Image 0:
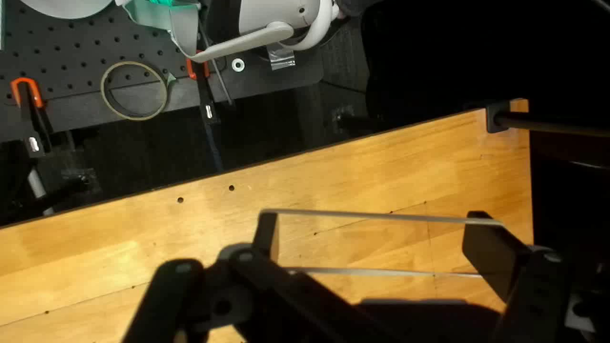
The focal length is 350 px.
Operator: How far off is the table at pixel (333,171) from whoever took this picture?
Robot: 58.7 centimeters
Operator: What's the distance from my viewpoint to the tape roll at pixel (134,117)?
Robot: 51.9 centimeters
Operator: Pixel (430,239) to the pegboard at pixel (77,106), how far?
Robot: 62.2 centimeters
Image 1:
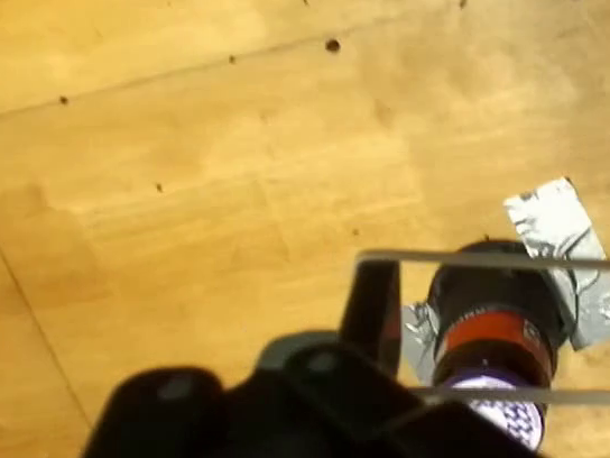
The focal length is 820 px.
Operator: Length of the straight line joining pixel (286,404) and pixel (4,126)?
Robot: 57.1 centimeters
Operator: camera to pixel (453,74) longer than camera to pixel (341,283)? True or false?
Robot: false
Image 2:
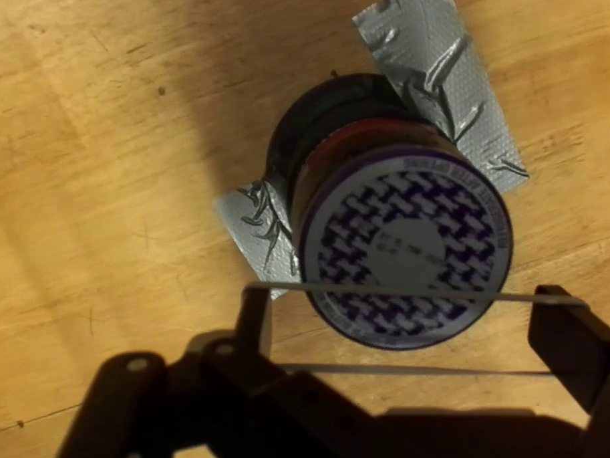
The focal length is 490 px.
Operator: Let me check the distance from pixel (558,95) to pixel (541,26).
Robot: 3.8 centimeters
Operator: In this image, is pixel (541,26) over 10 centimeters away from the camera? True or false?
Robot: true
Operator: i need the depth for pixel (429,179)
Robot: 14.2 centimeters
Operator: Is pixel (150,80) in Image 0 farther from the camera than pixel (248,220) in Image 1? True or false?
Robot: false
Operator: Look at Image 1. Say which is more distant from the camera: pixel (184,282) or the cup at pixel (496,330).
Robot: pixel (184,282)
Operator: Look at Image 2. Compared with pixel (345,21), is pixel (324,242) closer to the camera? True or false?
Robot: true
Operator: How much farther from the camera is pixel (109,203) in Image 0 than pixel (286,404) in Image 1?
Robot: 40.9 centimeters
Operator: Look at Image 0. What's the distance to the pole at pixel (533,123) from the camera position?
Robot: 56.1 centimeters
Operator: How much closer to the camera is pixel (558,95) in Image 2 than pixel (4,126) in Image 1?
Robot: 37.2 centimeters
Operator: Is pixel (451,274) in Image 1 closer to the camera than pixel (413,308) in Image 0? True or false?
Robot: false
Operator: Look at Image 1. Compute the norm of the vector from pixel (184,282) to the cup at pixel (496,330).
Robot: 26.2 centimeters
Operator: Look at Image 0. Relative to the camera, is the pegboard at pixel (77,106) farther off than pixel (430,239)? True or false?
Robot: false
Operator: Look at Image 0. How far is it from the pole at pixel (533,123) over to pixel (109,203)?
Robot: 67.2 centimeters
